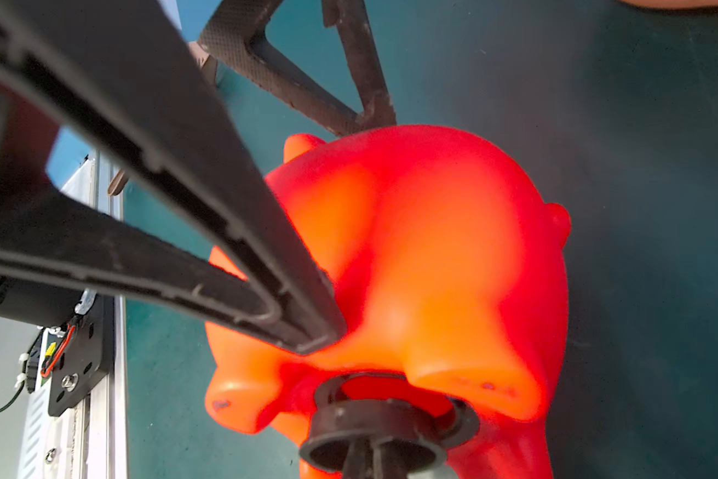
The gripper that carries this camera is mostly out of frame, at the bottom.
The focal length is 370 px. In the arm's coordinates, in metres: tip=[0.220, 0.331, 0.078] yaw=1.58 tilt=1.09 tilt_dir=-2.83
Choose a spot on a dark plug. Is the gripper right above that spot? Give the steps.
Dark plug: pixel (379, 439)
Going straight down, the gripper lands at: (448, 473)
Offset right in the image ≈ 0.008 m (measured parallel to the ground, though from here the point appears left of the landing spot)
Offset up in the image ≈ 0.004 m
Image right, in the arm's axes = (cos(yaw), sin(yaw)) = (cos(1.58), sin(1.58)) = (-0.009, 1.000)
Image up, in the arm's axes = (-sin(yaw), cos(yaw)) = (-1.000, -0.009)
Move = offset right × image right + offset up × image up = 0.008 × (-0.009, 1.000) + 0.004 × (-1.000, -0.009) = (-0.004, 0.008) m
New position = tip + move = (0.220, 0.331) + (-0.004, 0.008) = (0.216, 0.339) m
Length of the move = √((-0.004)² + 0.008²) = 0.009 m
Lined up (within 0.02 m)? 0.009 < 0.02, so yes
